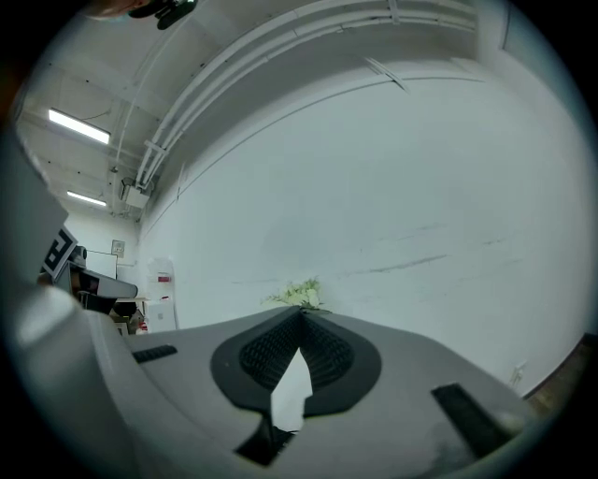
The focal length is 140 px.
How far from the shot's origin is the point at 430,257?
1.313 ft

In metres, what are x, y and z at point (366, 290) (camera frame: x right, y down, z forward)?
(0.251, 0.201, 0.480)

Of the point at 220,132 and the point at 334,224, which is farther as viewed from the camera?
the point at 220,132

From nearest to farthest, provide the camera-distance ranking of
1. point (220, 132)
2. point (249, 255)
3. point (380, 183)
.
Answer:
point (380, 183) → point (249, 255) → point (220, 132)

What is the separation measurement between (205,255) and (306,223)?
85.0 centimetres

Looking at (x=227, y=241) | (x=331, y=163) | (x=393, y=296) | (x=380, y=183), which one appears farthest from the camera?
(x=227, y=241)

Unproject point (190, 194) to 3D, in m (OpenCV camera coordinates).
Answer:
(-1.256, -0.490, 1.347)

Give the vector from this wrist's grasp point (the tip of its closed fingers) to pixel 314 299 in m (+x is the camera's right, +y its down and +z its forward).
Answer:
(0.060, 0.170, 0.366)

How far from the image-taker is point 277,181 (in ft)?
2.512

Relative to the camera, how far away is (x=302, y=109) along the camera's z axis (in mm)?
825

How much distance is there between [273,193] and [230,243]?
42.0 cm

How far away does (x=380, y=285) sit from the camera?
462mm

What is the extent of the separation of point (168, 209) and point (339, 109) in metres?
2.527

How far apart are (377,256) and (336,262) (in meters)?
0.160

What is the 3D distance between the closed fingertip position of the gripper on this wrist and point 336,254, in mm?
476

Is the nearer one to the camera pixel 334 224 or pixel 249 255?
pixel 334 224

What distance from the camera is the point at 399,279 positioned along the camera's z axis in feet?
1.433

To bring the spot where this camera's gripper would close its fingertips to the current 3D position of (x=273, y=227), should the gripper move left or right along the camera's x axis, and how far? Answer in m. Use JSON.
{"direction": "left", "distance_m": 0.128}

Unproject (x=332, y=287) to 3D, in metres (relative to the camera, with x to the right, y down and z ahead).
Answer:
(0.130, 0.203, 0.538)

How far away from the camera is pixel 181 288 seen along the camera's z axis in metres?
1.104

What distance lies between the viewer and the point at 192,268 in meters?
1.042

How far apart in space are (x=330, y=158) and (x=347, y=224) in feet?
1.178

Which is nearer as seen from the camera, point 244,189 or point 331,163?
point 331,163

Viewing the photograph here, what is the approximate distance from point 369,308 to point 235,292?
2.290ft

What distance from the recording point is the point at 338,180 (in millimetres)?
610

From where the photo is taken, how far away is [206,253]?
96.2 cm

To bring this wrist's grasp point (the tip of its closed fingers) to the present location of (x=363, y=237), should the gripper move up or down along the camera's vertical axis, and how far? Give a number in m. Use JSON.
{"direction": "up", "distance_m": 0.052}
